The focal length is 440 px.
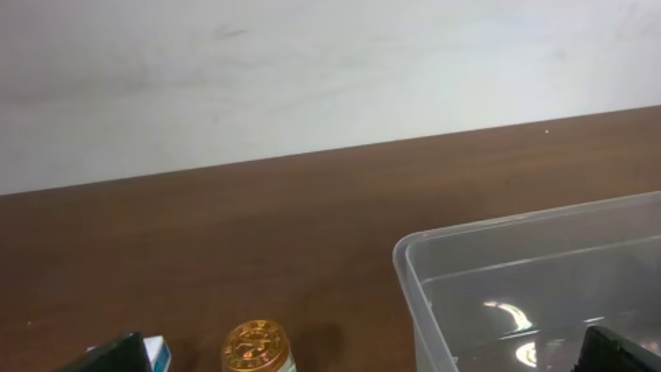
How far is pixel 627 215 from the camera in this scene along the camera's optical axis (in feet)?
0.868

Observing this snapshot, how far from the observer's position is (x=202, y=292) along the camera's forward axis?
38.7 centimetres

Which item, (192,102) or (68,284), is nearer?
(68,284)

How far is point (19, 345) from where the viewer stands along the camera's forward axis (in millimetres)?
357

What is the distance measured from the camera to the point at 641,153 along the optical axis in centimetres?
52.9

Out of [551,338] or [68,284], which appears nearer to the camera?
[551,338]

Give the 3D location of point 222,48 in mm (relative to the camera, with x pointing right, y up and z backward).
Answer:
(-131, 170, -561)

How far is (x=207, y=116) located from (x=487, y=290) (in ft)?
1.449

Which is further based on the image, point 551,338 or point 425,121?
point 425,121

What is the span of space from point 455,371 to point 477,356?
0.135 m

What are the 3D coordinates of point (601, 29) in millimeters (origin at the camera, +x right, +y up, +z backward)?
(385, 223, -599)

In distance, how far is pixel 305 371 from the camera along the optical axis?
0.982 feet

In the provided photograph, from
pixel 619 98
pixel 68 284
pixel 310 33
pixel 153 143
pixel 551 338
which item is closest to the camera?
pixel 551 338

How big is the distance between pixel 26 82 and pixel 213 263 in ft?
1.130

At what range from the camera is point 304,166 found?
1.948 feet

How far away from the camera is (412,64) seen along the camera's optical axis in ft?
1.945

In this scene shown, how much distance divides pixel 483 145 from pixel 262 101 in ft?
1.000

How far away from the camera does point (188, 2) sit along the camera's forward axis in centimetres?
53.6

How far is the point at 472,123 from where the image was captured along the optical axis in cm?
63.9

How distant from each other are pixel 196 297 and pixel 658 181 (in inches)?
19.63

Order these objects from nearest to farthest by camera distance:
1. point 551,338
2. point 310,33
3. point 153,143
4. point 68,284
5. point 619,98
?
point 551,338, point 68,284, point 310,33, point 153,143, point 619,98

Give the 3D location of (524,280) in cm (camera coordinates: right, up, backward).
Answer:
(12.5, -6.1, -27.5)

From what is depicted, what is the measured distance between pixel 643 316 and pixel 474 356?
0.431ft
